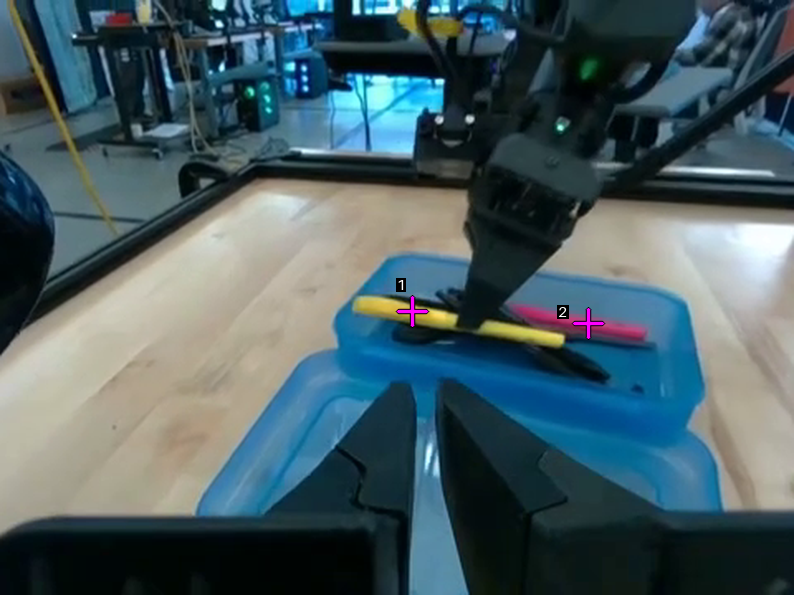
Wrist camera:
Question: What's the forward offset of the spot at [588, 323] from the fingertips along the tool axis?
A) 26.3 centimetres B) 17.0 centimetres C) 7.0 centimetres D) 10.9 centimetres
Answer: A

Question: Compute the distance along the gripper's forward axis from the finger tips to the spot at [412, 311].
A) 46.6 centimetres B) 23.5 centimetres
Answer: B

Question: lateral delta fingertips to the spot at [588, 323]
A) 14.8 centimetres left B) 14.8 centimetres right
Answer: B

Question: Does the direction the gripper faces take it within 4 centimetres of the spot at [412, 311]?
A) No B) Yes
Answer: A

